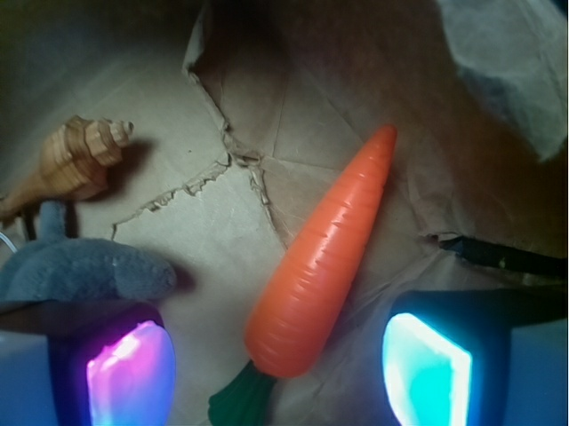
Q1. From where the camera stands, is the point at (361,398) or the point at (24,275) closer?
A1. the point at (24,275)

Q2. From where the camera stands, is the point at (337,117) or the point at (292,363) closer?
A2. the point at (292,363)

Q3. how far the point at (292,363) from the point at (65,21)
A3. 0.178 m

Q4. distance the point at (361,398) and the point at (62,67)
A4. 0.204 m

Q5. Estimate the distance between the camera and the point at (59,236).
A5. 0.122 m

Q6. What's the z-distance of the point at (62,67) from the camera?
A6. 0.136 m

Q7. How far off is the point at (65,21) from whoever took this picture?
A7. 0.125 m

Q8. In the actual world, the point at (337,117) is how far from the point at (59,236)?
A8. 0.135 m

